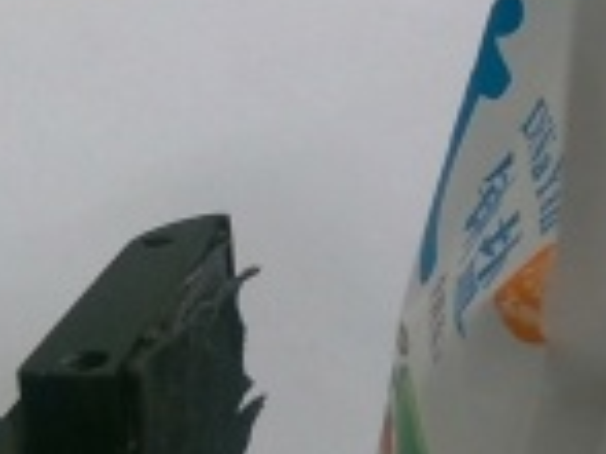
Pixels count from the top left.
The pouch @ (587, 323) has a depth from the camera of 0.090 m.
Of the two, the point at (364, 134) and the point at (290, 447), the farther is the point at (364, 134).
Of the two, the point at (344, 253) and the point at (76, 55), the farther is the point at (76, 55).
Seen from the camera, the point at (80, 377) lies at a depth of 0.075 m.
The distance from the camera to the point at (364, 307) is 0.246 m.
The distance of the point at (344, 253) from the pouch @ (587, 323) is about 0.172 m.
